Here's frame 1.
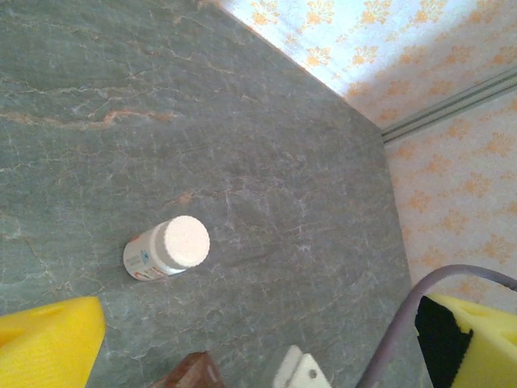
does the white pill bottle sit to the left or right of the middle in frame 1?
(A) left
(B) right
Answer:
A
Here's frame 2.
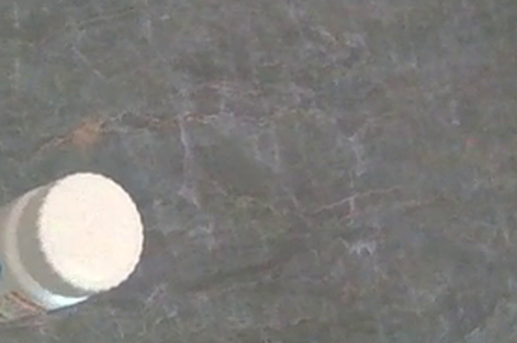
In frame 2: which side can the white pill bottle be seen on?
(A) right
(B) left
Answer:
B
